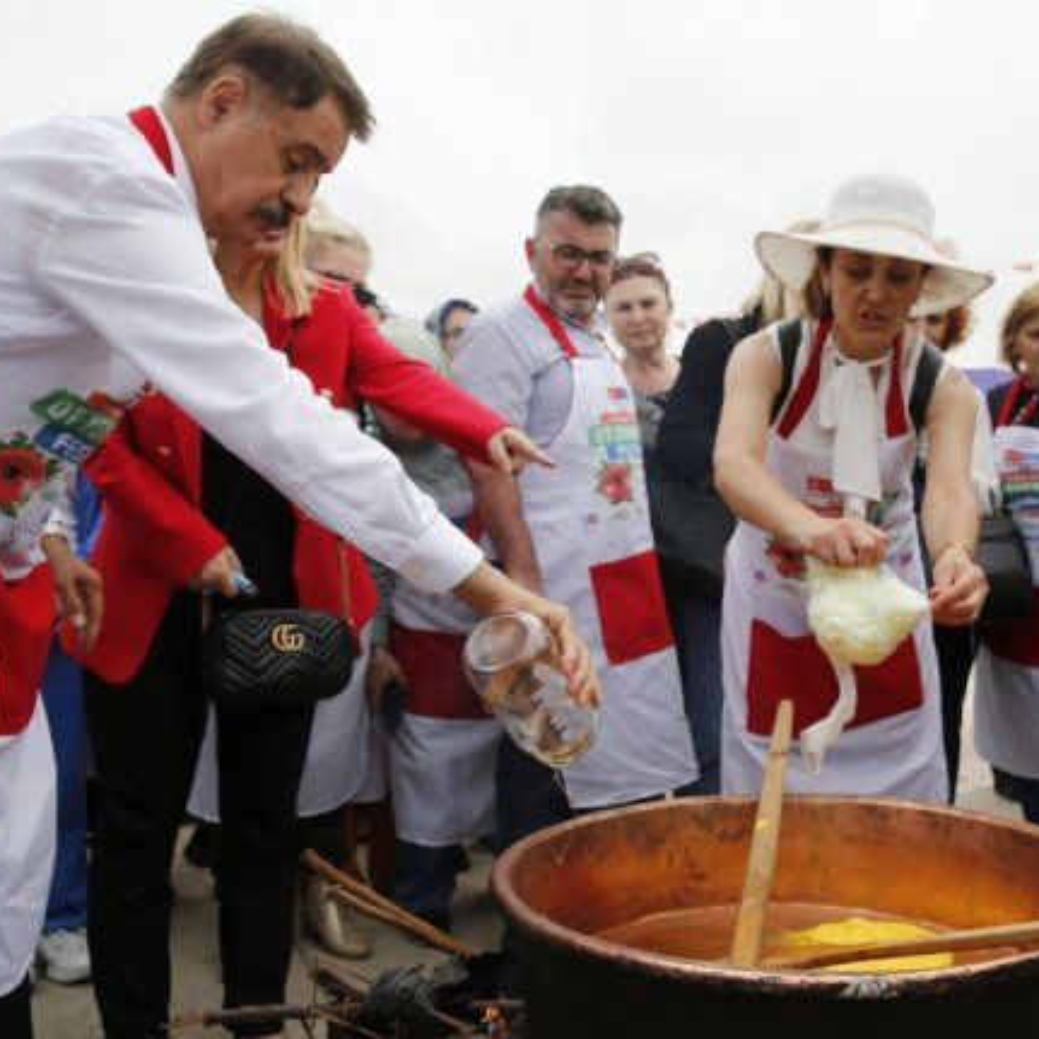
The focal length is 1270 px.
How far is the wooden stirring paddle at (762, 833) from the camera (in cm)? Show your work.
Endpoints: (788, 700), (744, 966)
Physical size ≈ 35.3 cm
Size in the image = √((788 - 744)² + (966 - 700)²) = 270 px
Depth = focal length · physical size / size in the image = 1270 · 35.3 / 270 = 166.0 cm
